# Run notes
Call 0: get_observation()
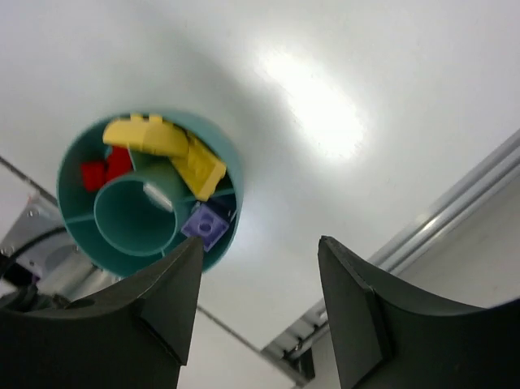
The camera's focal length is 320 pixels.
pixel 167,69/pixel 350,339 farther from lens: pixel 167,69
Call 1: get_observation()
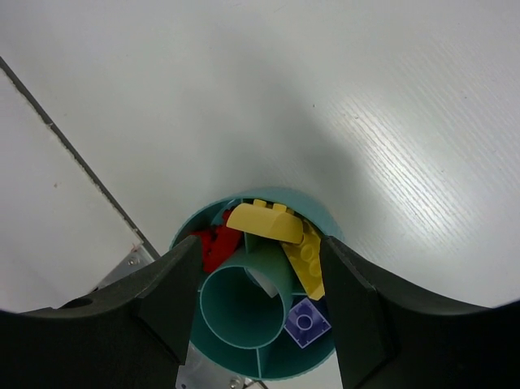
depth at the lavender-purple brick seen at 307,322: 25.9cm
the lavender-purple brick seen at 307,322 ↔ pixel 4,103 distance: 42.7cm
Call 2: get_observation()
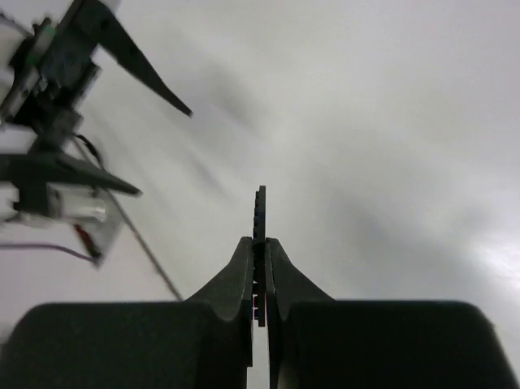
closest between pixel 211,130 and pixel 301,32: pixel 301,32
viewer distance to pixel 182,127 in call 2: 54.6cm
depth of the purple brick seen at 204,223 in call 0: 28.7cm
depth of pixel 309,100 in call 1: 30.1cm
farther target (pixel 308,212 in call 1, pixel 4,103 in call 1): pixel 4,103 in call 1
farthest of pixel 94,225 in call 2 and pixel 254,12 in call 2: pixel 94,225 in call 2
